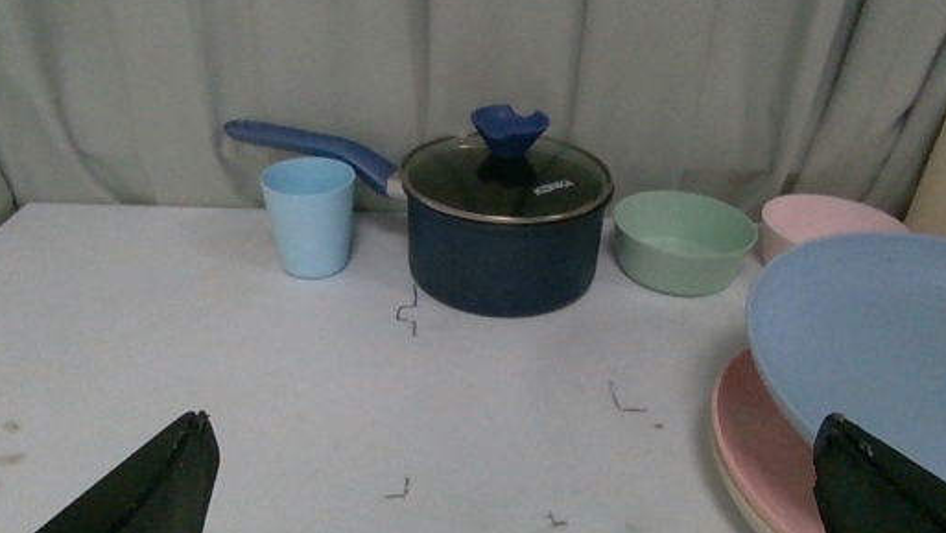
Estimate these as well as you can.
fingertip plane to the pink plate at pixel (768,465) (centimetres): 22.6
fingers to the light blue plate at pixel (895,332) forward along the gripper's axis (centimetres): 27.7
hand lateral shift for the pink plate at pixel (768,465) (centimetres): 18.2 right
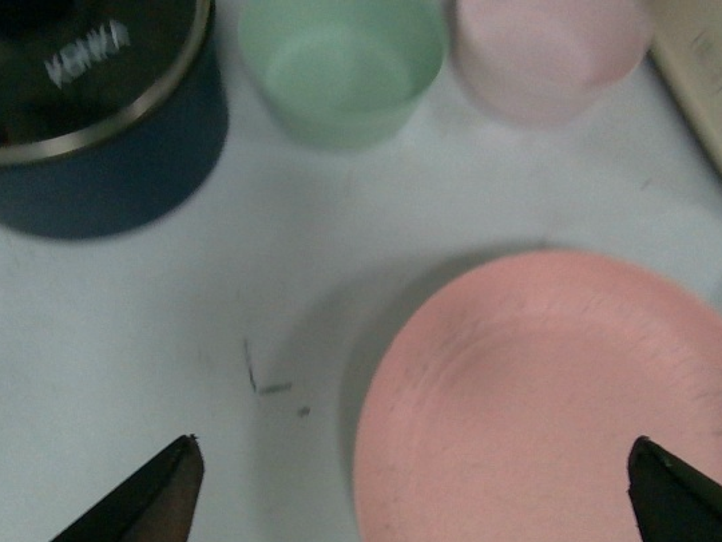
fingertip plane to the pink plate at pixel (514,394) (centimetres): 14.4
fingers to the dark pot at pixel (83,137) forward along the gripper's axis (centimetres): 14.7
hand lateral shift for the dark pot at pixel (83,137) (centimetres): 11.9 left
